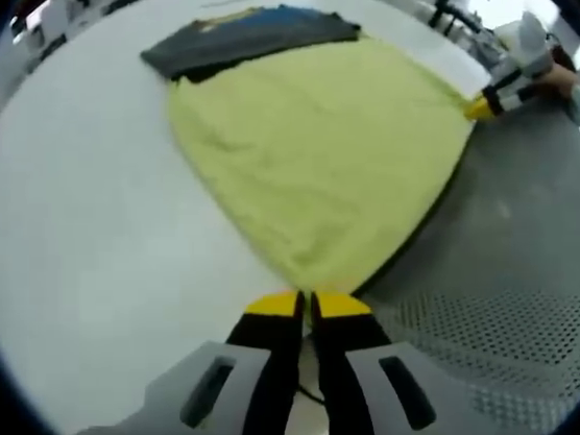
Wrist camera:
The surface at (468, 51) farther than the surface at (272, 232) by? No need to be exact.

973 mm

How far is the surface at (209, 45) from me, looking through this camera? No need to be exact.

210 mm

I need to know: is the surface at (262, 45) nearer the camera than the surface at (242, 272) is?

No

Distance from camera to the surface at (218, 194): does it exceed 300 mm?

No

I'm wondering how far the surface at (468, 51) is from the surface at (272, 232). No need to be exact.

2496 mm

depth of the surface at (317, 219)
No need to be exact.

143 mm

Roughly how far is the surface at (218, 194) from the surface at (242, 272) in the actual scene? No need to be exact.

54 mm

How much distance lies between the surface at (262, 45) and the surface at (209, 45), point to point? No need to be exact.

72 mm

